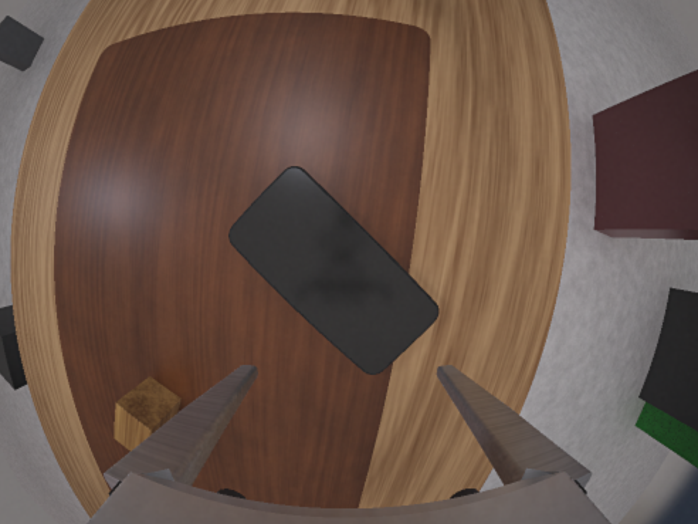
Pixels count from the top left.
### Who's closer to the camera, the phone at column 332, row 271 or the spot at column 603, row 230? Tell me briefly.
The phone at column 332, row 271.

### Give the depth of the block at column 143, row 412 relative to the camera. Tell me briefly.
Depth: 0.16 metres.

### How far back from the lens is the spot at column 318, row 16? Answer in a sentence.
It's 0.18 metres away.

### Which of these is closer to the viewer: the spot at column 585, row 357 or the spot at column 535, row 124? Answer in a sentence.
The spot at column 535, row 124 is closer to the camera.

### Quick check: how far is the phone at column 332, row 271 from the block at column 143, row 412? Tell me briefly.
Around 0.19 metres, point to point.

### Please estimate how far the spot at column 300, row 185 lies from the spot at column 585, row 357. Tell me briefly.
Looks like 1.40 metres.

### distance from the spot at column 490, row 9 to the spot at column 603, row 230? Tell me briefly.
~1.10 metres

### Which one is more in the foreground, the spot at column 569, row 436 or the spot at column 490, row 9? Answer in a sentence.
It looks like the spot at column 490, row 9 is nearer.

